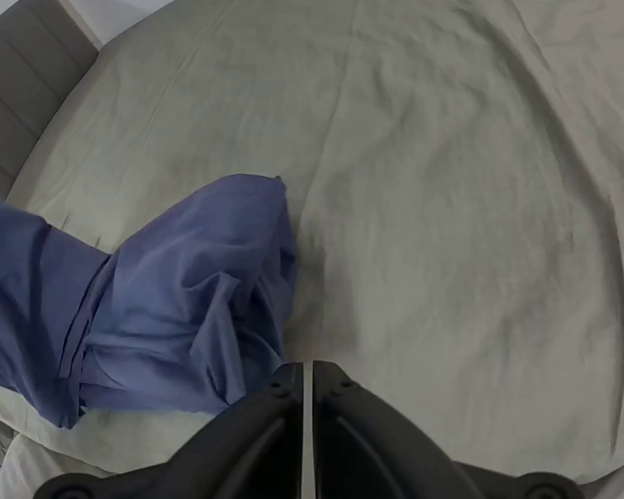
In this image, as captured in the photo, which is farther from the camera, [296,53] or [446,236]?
[296,53]

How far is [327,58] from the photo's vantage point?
333 millimetres

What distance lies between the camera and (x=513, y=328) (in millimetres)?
166

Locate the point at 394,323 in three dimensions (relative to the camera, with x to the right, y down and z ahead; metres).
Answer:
(0.049, 0.045, 0.192)

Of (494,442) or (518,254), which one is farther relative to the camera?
(518,254)

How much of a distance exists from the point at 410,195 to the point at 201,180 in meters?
0.197

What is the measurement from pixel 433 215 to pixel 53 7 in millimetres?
1270

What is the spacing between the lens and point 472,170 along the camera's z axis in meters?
0.217

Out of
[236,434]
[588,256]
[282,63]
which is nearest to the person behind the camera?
[236,434]

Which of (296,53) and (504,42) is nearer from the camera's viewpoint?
(504,42)

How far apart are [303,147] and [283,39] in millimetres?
225

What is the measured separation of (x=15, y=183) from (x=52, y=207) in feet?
1.163

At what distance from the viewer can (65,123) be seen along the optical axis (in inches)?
23.05

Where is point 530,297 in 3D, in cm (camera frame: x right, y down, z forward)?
(13.0, 3.0, 16.9)

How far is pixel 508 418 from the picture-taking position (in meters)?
0.145

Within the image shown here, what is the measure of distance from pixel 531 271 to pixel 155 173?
36.4cm

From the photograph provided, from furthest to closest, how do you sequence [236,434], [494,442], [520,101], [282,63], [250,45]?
[250,45] → [282,63] → [520,101] → [494,442] → [236,434]

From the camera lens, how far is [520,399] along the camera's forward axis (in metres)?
0.147

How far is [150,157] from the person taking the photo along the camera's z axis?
0.358 metres

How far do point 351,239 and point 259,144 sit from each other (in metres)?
0.141

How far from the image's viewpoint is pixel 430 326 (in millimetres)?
183

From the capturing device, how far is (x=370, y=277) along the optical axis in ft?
0.688

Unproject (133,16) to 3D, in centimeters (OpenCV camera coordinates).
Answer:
(-62.0, -80.0, 84.3)
